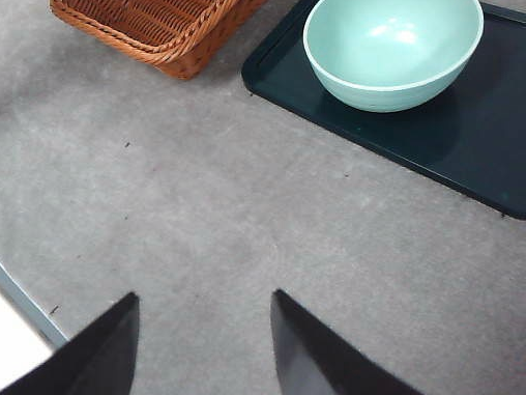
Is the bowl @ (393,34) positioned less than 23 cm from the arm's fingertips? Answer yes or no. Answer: No.
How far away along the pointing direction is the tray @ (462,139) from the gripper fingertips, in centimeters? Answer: Roughly 22.5 cm.
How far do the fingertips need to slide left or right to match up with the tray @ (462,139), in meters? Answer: Right by 0.186 m.
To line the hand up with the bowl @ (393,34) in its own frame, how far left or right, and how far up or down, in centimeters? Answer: Right by 15.7 cm / up by 5.5 cm.
